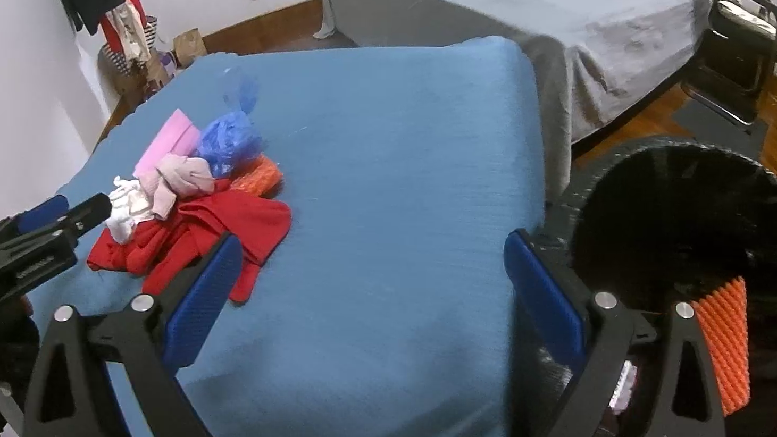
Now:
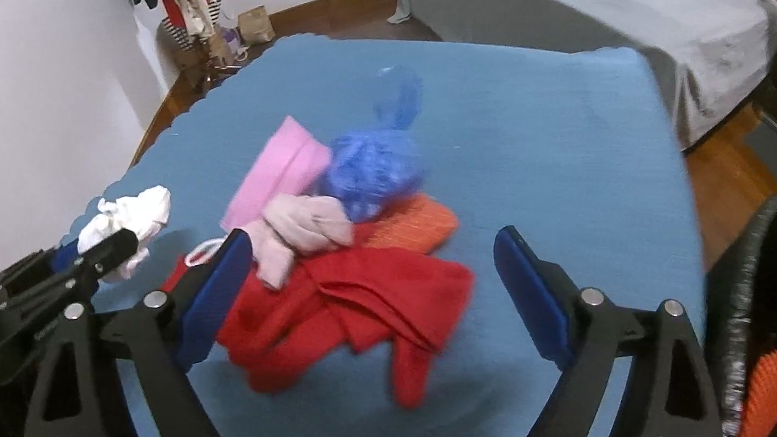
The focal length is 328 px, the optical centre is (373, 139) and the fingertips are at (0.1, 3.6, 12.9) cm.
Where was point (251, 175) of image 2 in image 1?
[151, 147]
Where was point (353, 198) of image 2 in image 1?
[214, 160]
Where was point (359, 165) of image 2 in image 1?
[215, 136]
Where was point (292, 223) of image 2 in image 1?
[176, 175]
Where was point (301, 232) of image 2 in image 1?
[182, 182]
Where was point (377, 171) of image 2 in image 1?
[226, 140]
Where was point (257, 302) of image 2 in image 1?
[148, 230]
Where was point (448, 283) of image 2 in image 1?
[268, 214]
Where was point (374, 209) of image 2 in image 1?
[226, 168]
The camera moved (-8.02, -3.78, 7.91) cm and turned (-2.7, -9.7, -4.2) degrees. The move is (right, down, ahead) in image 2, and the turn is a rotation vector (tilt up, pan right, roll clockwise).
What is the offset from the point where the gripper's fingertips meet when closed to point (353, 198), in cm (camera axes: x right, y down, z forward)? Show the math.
Match in image 1: (214, 160)
Lens distortion: too large to triangulate
Depth ≈ 19.1 cm
Right of the camera = (x - centre x) · depth / focal length = (353 - 373) · 19.1 / 328 = -1.2 cm
Down from the camera = (y - centre y) · depth / focal length = (198 - 139) · 19.1 / 328 = 3.4 cm
From the fingertips = (right, down, depth) - fingertips = (-1.2, 3.4, 19.1) - (0.1, 3.6, 12.9) = (-1.3, -0.2, 6.2) cm
Between the fingers? no
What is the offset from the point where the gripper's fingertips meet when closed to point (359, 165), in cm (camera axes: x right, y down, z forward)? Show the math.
Match in image 1: (215, 136)
Lens distortion: too large to triangulate
Depth ≈ 19.1 cm
Right of the camera = (x - centre x) · depth / focal length = (359 - 373) · 19.1 / 328 = -0.8 cm
Down from the camera = (y - centre y) · depth / focal length = (165 - 139) · 19.1 / 328 = 1.5 cm
From the fingertips = (right, down, depth) - fingertips = (-0.8, 1.5, 19.1) - (0.1, 3.6, 12.9) = (-0.9, -2.1, 6.2) cm
Between the fingers? no
